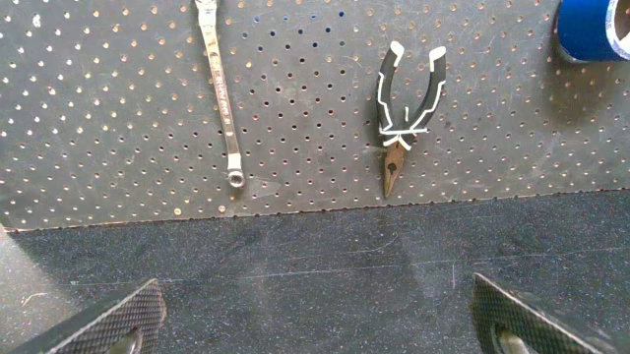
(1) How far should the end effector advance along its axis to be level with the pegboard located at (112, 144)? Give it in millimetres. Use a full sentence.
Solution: For the fingertips to be even with the pegboard located at (112, 144), the arm must advance 232 millimetres.
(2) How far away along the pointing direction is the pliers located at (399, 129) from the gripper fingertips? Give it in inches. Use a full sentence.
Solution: Along the tool axis, the pliers located at (399, 129) sits beyond the tool tip by 9.9 inches.
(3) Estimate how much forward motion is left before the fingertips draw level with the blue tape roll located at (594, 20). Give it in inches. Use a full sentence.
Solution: Looking down the gripper's axis, the fingertips are behind the blue tape roll located at (594, 20) by 9.8 inches.
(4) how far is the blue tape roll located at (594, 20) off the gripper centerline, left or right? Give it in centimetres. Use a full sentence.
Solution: The sideways correction needed to align the end effector with the blue tape roll located at (594, 20) is 22.9 centimetres to the right.
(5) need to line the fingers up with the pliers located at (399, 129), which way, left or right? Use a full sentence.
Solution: To grasp the pliers located at (399, 129), the jaws have to slide right.
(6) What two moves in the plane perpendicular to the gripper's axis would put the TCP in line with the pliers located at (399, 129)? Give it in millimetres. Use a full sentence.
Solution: It's 78 millimetres to the right and 28 millimetres down in the gripper's frame.
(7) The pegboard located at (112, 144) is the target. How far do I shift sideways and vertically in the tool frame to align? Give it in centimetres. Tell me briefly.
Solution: Move 22.3 centimetres to the left and 4.4 centimetres down.
